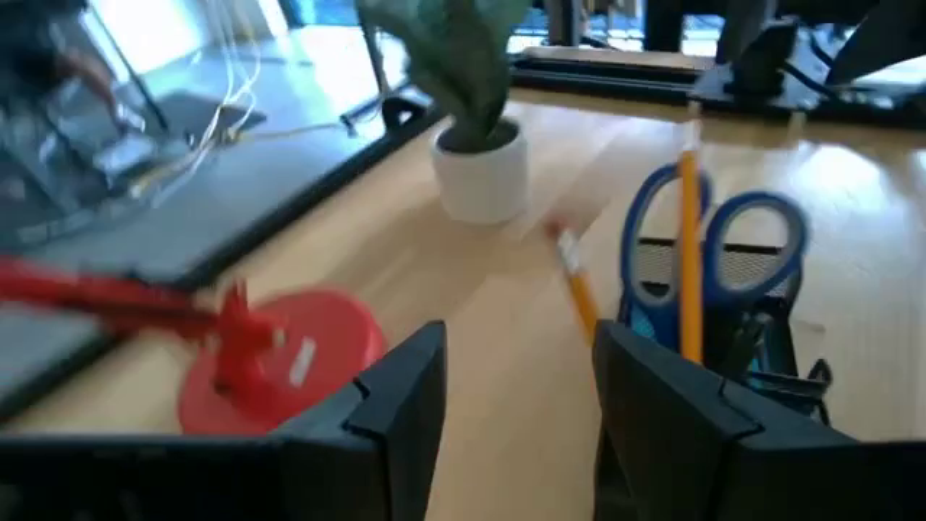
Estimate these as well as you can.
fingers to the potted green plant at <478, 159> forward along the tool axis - 13.0 in
